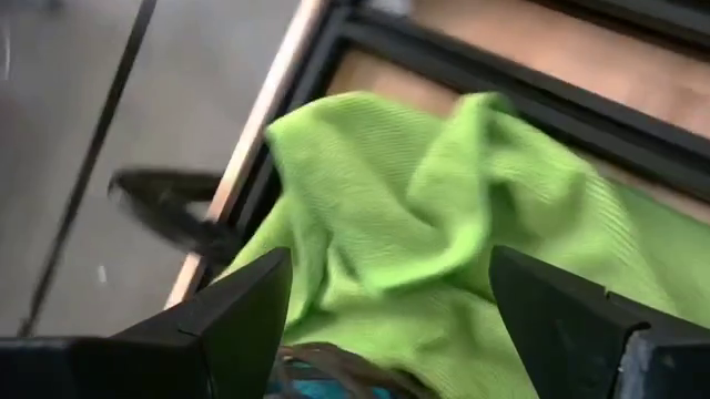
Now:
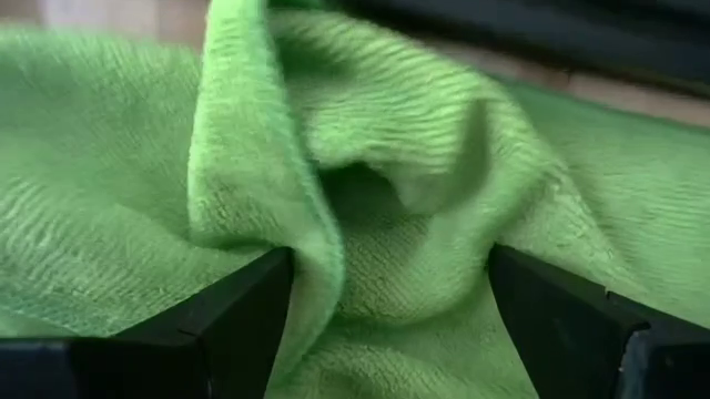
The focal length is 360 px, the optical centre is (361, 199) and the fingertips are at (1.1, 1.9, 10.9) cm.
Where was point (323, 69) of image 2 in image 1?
[503, 139]
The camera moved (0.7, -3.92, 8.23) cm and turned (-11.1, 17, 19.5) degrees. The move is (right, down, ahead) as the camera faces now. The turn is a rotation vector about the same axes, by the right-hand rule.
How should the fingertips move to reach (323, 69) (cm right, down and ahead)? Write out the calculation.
Match in image 1: (503, 139)
Lens distortion: small
With the camera's turn undone = (503, 139) rotated by (11.1, -17, -19.5) degrees = (357, 44)
Disparity in x = 357 - 323 = 34 px
Pixels from centre = 357 - 361 = -4 px
Depth = (focal length × move right - pixels from centre × move ahead) / disparity = (360 × 0.7 - (-4) × 8.23) / 34 = (252 - (-32.92)) / 34 = 284.92 / 34 = 8.4 cm
Right of the camera = (x - centre x) × depth / focal length = (323 - 361) × 8.4 / 360 = -0.9 cm
Down from the camera = (y - centre y) × depth / focal length = (69 - 199) × 8.4 / 360 = -3.0 cm
Offset = (right, down, depth) - fingertips = (-0.9, -3.0, 8.4) - (1.1, 1.9, 10.9) = (-2.0, -4.9, -2.5) cm
Would the fingertips close on that exact spot? no
